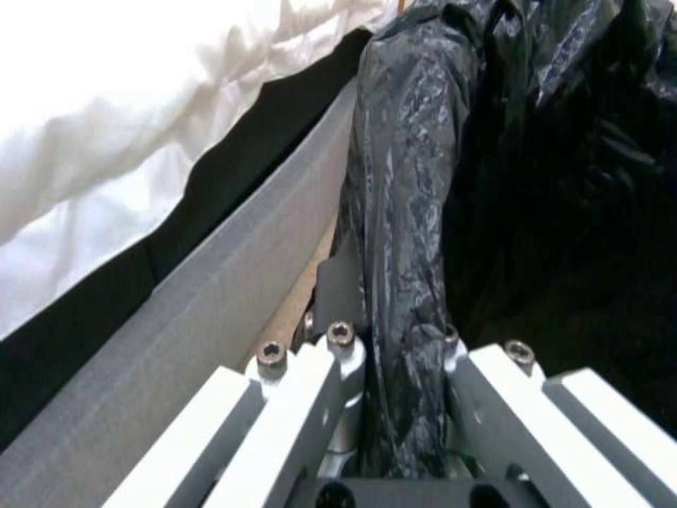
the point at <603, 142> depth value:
16.9 cm
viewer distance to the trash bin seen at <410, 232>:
9.9 cm
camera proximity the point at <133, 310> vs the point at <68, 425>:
the point at <68, 425>
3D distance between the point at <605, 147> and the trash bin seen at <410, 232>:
13.9 cm
